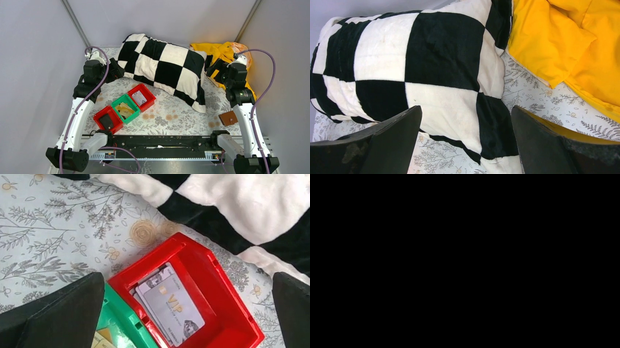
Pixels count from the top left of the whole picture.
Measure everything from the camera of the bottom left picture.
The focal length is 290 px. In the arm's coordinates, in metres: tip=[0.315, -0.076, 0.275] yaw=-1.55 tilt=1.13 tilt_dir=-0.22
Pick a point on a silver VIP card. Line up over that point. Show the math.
Silver VIP card: at (170, 306)
Where the gripper would land: (102, 287)
Offset right in the picture ~ 0.088 m
Offset up in the picture ~ -0.026 m
Picture right, in the arm's axes = (cos(yaw), sin(yaw)) = (cos(-1.55), sin(-1.55)) = (0.021, -1.000)
Picture up, in the arm's axes = (-sin(yaw), cos(yaw)) = (1.000, 0.021)
Move = offset right * picture right + offset up * picture up = 0.088 * (0.021, -1.000) + (-0.026) * (1.000, 0.021) = (-0.024, -0.089) m
New position = tip + move = (0.315, -0.076) + (-0.024, -0.089) = (0.291, -0.165) m
Distance to move = sqrt((-0.024)**2 + (-0.089)**2) = 0.092 m
Lined up before the move (within 0.02 m)? 0.092 >= 0.02, so no
